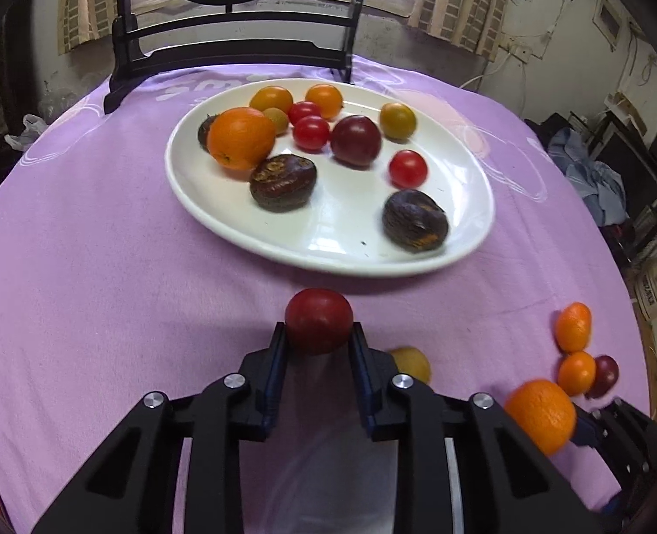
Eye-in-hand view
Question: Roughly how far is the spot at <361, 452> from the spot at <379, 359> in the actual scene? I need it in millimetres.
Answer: That's roughly 56 mm.

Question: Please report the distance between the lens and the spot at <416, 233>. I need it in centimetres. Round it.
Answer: 14 cm, roughly.

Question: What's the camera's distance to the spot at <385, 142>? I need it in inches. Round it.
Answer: Estimated at 10 in.

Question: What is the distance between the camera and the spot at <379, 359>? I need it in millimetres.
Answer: I'd say 96 mm.

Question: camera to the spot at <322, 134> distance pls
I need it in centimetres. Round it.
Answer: Estimated at 19 cm.

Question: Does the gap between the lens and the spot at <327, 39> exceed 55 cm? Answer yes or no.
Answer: Yes.

